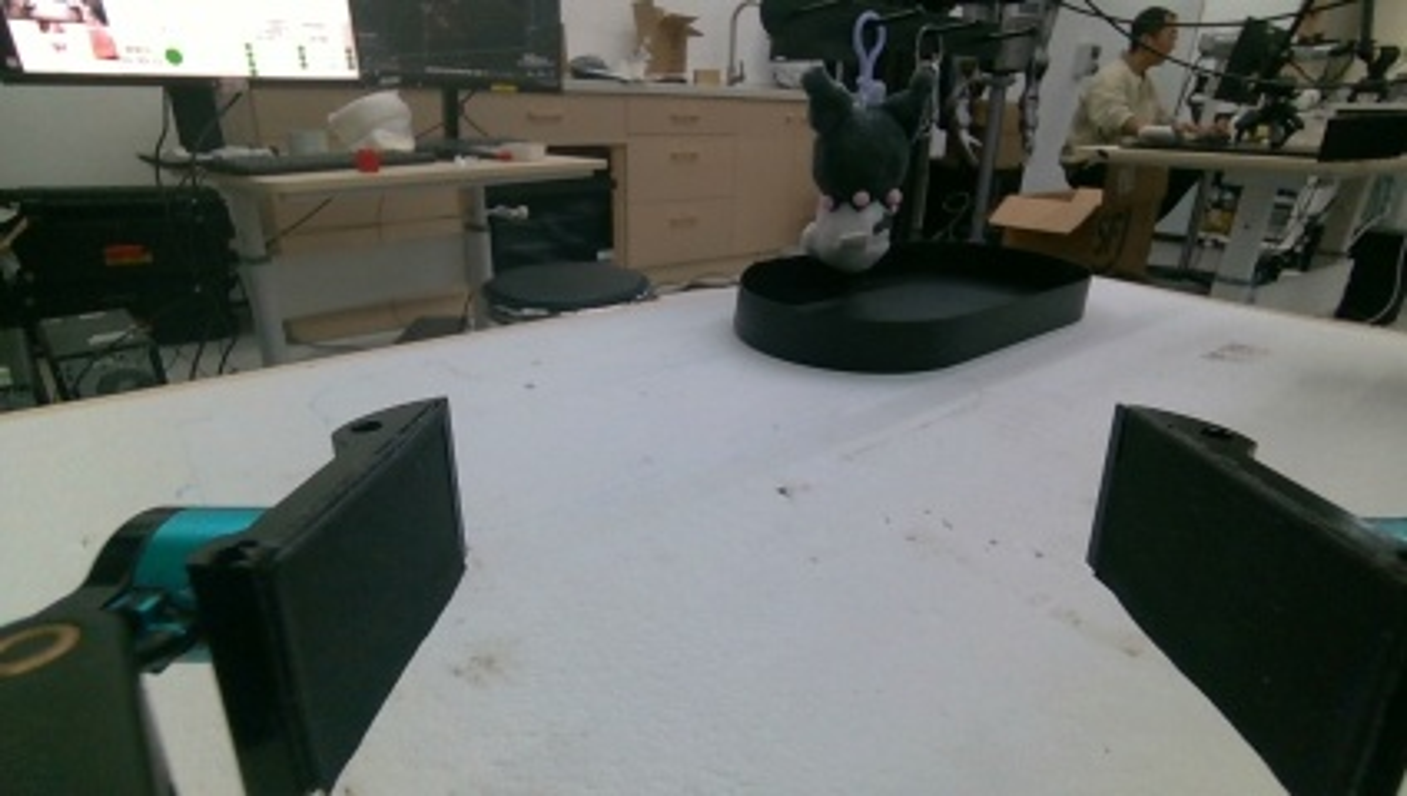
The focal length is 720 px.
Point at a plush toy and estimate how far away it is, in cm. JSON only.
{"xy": [867, 134], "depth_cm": 46.2}
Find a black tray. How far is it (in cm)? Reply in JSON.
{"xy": [930, 283], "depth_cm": 58.8}
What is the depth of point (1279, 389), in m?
0.387
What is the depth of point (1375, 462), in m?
0.307
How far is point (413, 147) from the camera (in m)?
1.712
